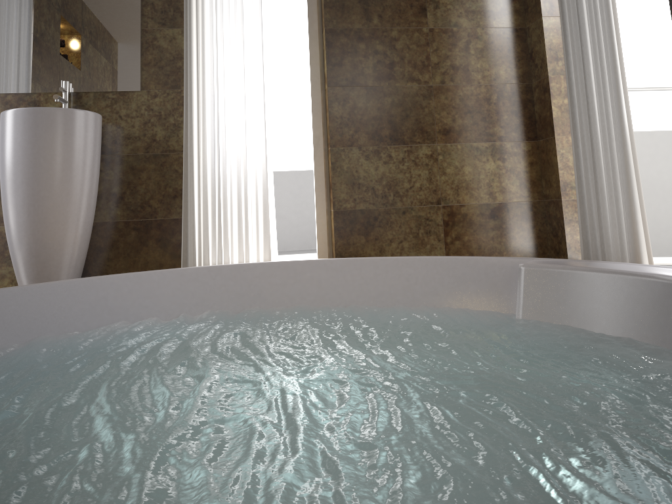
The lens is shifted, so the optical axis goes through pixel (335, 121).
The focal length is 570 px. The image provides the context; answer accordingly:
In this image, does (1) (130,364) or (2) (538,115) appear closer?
(1) (130,364)

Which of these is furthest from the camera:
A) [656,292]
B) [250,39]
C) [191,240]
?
[250,39]

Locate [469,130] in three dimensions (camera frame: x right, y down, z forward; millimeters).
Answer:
(798, 56, 3387)

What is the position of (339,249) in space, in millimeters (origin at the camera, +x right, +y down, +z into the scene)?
(20, 718, 3176)

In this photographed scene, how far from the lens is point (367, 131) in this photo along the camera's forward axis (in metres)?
3.30

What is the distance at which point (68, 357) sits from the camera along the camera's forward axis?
3.88ft

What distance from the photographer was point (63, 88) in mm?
3015

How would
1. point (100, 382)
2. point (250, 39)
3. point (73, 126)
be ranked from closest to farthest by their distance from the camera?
point (100, 382), point (73, 126), point (250, 39)

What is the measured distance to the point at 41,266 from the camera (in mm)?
2616

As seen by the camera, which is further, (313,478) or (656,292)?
(656,292)

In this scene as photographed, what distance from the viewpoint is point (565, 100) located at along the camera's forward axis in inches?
129

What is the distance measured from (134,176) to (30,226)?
60cm

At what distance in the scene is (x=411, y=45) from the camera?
3423mm

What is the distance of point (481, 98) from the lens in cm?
343

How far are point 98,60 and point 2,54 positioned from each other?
50 cm

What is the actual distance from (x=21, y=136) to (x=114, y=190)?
1.94 feet

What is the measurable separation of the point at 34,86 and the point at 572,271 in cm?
286

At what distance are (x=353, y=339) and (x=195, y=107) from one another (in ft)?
7.05

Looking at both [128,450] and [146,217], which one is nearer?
[128,450]

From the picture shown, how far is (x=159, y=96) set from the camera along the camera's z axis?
317 centimetres

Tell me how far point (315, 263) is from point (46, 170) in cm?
153

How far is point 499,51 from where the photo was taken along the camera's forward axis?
3.49 metres

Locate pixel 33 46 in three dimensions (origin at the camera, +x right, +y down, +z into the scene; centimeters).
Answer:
(-166, -41, 312)
